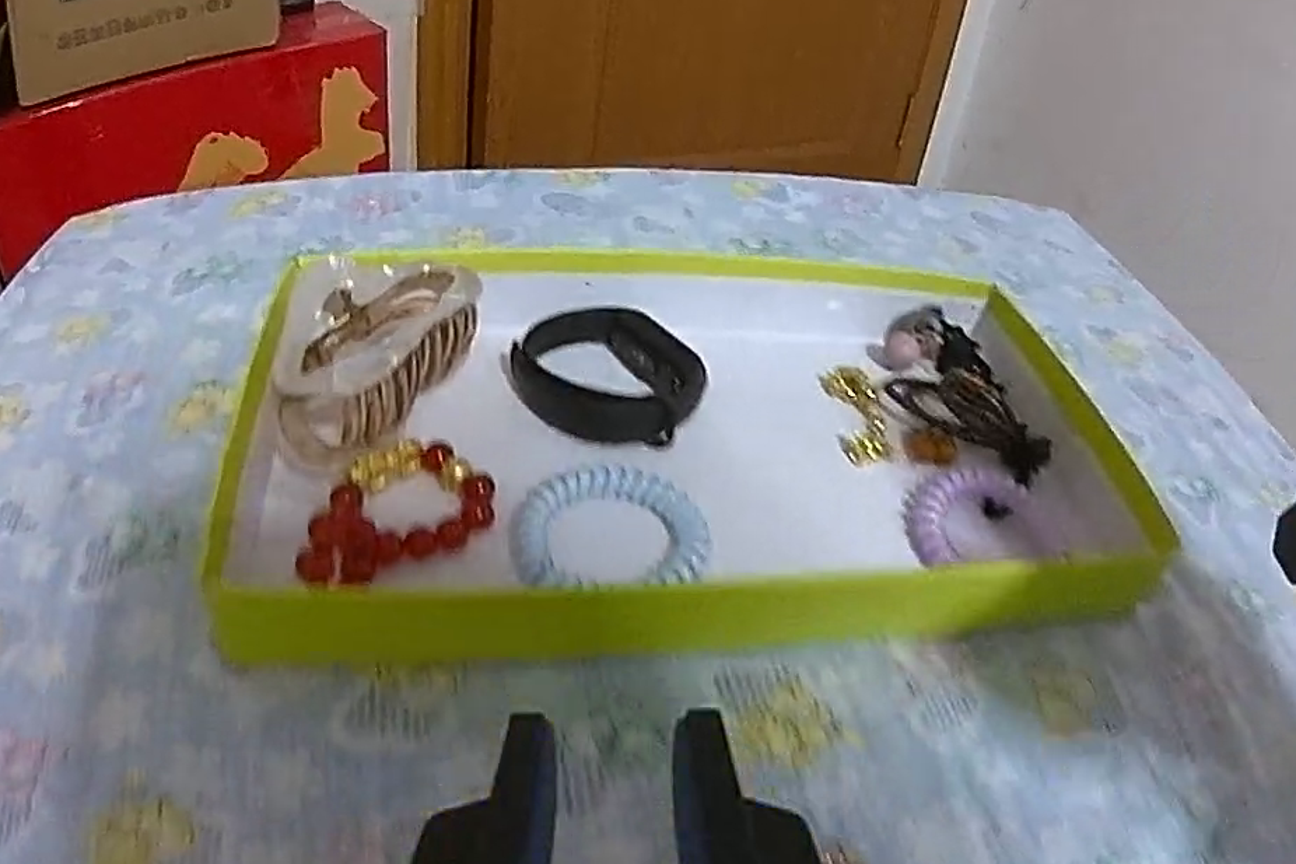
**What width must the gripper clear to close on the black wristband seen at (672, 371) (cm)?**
Approx. 6.4 cm

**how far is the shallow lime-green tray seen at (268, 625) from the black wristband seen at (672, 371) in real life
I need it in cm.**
Approx. 15.4 cm

